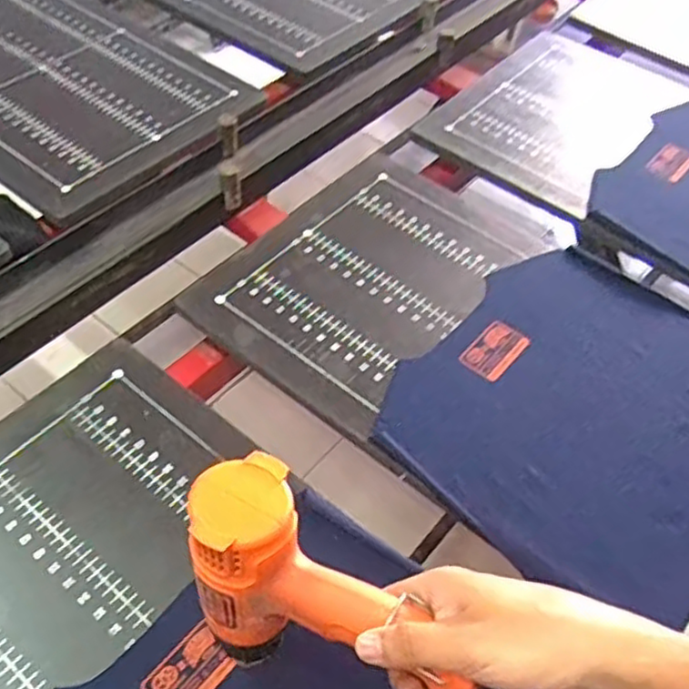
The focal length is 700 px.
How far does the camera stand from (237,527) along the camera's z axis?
0.368 meters

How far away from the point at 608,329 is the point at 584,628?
587 mm

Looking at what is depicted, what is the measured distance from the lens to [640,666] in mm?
327

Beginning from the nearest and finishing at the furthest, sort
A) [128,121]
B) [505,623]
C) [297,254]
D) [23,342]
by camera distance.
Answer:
[505,623], [23,342], [297,254], [128,121]

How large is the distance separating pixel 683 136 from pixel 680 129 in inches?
0.84

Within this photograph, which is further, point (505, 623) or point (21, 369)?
point (21, 369)

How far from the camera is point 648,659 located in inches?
12.95

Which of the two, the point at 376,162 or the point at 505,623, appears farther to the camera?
the point at 376,162

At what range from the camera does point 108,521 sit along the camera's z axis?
60.6 centimetres

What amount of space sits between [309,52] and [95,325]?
3.501ft

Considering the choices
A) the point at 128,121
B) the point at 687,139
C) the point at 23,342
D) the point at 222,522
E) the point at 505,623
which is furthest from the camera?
the point at 687,139

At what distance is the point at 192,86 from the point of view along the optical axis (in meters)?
1.113

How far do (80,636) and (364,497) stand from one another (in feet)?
2.138

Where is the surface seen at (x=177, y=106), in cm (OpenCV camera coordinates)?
(-25.7, -35.8, 107.9)

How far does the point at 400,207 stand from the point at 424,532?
1.662ft

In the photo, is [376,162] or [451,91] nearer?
[376,162]

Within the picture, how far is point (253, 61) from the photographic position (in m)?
1.183

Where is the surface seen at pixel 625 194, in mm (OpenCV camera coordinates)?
(384, -202, 1061)

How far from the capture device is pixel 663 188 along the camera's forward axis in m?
1.086

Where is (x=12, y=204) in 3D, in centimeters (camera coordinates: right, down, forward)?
(-45.1, -19.0, 91.9)

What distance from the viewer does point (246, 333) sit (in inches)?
30.28

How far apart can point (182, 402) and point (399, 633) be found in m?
0.417

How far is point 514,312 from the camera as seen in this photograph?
2.869 feet
